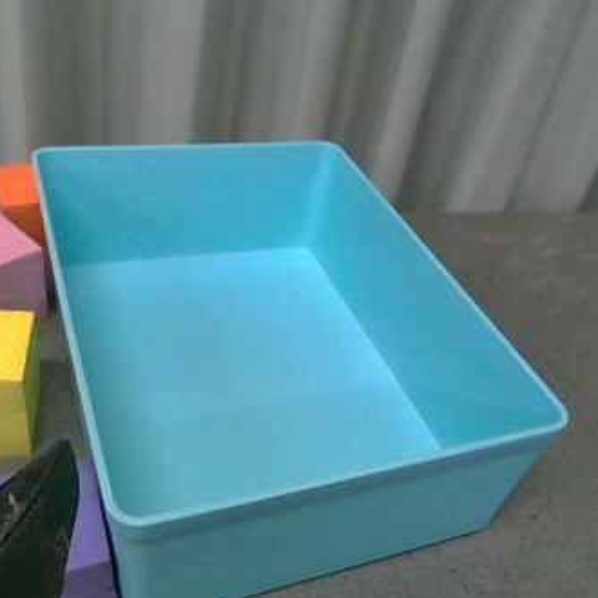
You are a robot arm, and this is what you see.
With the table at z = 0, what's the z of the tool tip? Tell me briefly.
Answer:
The drop is 27.1 cm.
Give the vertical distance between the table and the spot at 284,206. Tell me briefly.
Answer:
Its height is 5.0 cm.
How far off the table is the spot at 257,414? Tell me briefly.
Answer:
Its height is 0.0 cm.
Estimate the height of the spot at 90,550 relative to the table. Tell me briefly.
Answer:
It's 6.2 cm up.
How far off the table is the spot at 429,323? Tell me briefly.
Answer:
Its height is 7.0 cm.
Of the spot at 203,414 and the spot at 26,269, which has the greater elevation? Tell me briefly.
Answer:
It's the spot at 26,269.
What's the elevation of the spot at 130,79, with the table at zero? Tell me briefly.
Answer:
Its height is 10.6 cm.
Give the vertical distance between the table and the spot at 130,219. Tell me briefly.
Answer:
Its height is 4.1 cm.
